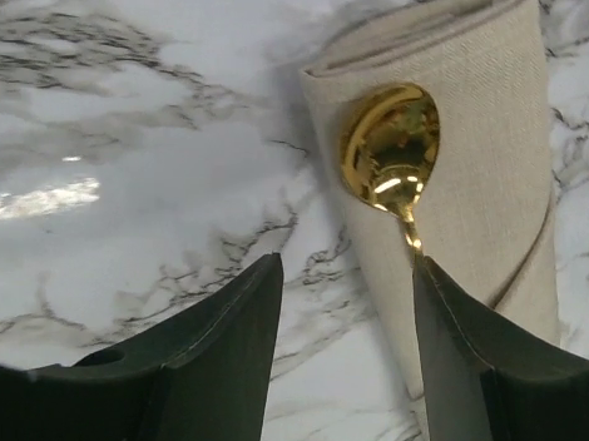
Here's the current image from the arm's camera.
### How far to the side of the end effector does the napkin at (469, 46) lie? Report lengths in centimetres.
right by 4.1

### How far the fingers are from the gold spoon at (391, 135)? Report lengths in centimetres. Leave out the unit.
4.7

